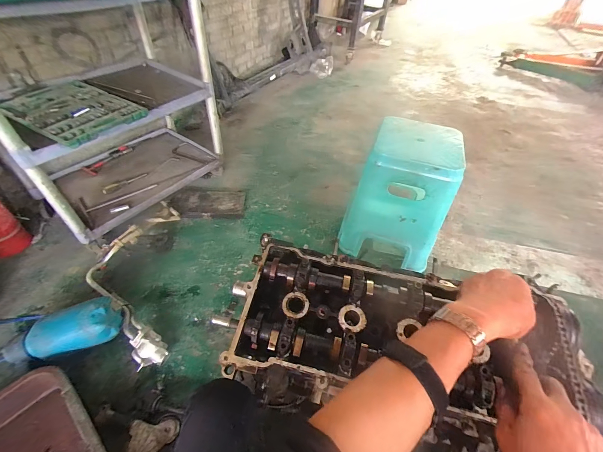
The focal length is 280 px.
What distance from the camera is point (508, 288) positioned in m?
0.325

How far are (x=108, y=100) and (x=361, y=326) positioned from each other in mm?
1040

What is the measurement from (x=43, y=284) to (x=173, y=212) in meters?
0.505

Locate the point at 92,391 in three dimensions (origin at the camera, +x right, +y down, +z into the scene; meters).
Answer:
(-0.569, 0.450, 0.757)

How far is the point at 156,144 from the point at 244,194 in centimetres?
49.4

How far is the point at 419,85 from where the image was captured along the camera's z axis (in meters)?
2.251

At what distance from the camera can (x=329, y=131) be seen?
1.650 meters

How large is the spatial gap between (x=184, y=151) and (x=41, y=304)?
0.786 metres

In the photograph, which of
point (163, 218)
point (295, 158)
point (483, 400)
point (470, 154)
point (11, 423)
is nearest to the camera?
point (483, 400)

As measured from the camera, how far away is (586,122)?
1720mm

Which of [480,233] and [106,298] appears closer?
[106,298]

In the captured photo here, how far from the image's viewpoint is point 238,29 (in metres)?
1.825

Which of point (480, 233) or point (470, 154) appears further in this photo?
point (470, 154)

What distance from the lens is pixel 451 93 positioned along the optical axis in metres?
2.116

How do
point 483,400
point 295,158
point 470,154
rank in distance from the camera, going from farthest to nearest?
1. point 470,154
2. point 295,158
3. point 483,400

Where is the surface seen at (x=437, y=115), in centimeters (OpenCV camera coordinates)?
(96.1, -78.3, 196.8)

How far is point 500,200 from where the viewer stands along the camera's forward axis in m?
1.317

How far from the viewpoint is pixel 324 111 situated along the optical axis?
1840mm

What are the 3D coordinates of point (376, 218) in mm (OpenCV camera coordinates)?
(268, -27, 998)

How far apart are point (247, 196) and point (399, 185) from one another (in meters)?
0.708

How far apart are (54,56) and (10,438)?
1220 millimetres

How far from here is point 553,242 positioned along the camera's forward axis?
44.73 inches

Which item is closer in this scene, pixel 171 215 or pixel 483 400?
pixel 483 400
